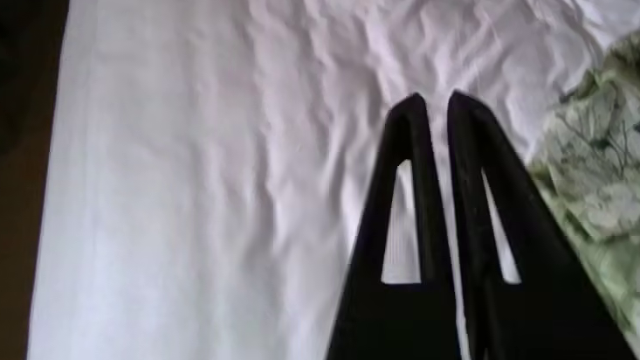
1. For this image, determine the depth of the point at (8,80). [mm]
Depth: 1380 millimeters.
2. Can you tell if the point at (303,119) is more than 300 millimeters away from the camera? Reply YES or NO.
YES.
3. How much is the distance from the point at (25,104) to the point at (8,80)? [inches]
Roughly 3.0 inches.
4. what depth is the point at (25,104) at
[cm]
Around 136.4 centimeters.
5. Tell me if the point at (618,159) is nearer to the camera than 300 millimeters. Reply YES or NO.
NO.
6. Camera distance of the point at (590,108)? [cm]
Roughly 49.4 centimeters.
